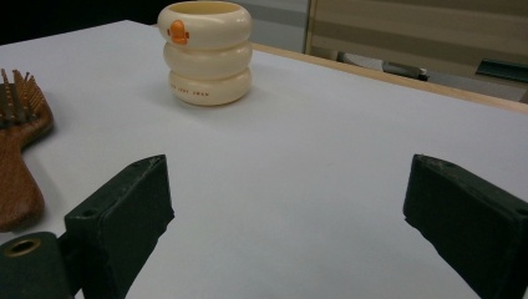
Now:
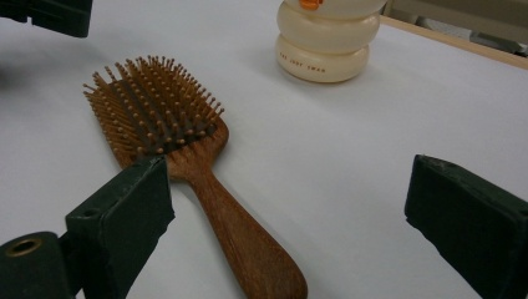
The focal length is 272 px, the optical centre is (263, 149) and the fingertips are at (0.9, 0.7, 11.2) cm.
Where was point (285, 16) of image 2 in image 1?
[170, 54]
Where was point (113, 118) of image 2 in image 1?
out of view
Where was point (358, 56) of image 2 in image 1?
[240, 80]
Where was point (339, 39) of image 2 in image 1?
[215, 66]
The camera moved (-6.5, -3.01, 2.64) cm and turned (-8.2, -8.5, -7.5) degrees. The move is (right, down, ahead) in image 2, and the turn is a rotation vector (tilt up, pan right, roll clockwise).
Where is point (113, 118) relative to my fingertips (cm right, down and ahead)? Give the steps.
Match in image 1: out of view, so can't triangulate
Estimated depth ~ 20.3 cm
Right of the camera = (x - centre x) * depth / focal length = (113 - 263) * 20.3 / 272 = -11.2 cm
Down from the camera = (y - centre y) * depth / focal length = (118 - 149) * 20.3 / 272 = -2.3 cm
Offset = (right, down, depth) - fingertips = (-11.2, -2.3, 20.3) - (0.9, 0.7, 11.2) = (-12.1, -3.0, 9.1) cm
Between the fingers? no
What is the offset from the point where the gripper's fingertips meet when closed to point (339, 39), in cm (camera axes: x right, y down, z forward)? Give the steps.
Match in image 1: (215, 66)
Lens distortion: small
Corrected for the turn = (215, 66) rotated by (8.2, 8.5, 7.5) degrees = (269, 19)
Disparity in x = 269 - 339 = -70 px
Pixels from centre = 269 - 263 = 6 px
Depth = (focal length * move right - pixels from centre * move ahead) / disparity = (272 * (-6.5) - 6 * 2.64) / (-70) = (-1768 - 15.84) / (-70) = -1783.84 / (-70) = 25.5 cm
Right of the camera = (x - centre x) * depth / focal length = (339 - 263) * 25.5 / 272 = 7.1 cm
Down from the camera = (y - centre y) * depth / focal length = (39 - 149) * 25.5 / 272 = -10.3 cm
Offset = (right, down, depth) - fingertips = (7.1, -10.3, 25.5) - (0.9, 0.7, 11.2) = (6.2, -11.0, 14.3) cm
Between the fingers? no
